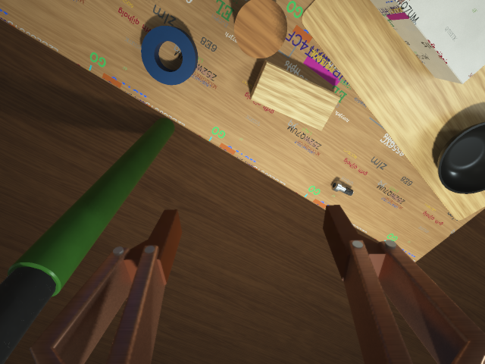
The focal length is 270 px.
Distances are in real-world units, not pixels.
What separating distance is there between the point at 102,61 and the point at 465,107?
45.7 centimetres

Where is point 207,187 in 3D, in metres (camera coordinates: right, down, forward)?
(-0.185, 0.030, 1.427)

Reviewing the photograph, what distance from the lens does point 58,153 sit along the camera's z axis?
133.9 centimetres

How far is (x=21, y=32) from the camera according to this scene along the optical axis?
1.091 meters

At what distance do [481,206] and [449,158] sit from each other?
11.6 centimetres

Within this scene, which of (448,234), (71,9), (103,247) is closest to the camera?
(71,9)

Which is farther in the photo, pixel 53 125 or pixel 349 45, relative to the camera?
pixel 53 125

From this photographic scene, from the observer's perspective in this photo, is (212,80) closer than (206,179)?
Yes

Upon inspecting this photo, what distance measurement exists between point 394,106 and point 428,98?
0.133 feet

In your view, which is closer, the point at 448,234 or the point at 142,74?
the point at 142,74

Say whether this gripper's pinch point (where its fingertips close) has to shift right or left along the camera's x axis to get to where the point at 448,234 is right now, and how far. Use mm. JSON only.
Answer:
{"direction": "right", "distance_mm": 335}

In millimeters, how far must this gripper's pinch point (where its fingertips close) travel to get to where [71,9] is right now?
322

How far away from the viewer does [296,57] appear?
1.063 feet

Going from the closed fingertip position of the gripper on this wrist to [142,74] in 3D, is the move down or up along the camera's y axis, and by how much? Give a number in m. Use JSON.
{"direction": "up", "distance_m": 0.155}

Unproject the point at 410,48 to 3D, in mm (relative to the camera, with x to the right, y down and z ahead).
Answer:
(196, -155, 317)

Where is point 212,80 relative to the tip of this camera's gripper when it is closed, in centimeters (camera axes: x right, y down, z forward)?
(-4.3, -14.8, 17.4)

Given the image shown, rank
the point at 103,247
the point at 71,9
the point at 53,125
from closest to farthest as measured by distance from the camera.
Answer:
1. the point at 71,9
2. the point at 53,125
3. the point at 103,247

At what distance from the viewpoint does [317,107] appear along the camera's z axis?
0.323 meters

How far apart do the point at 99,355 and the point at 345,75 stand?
271.4 cm

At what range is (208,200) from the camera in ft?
4.808

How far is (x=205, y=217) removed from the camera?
151.9cm

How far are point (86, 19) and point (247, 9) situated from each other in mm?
197

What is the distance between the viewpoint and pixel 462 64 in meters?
0.279

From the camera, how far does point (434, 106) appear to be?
34.8 cm

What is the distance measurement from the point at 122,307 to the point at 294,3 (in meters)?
2.118

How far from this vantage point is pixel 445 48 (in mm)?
272

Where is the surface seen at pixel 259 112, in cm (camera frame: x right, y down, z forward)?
(2.2, -9.1, 35.6)
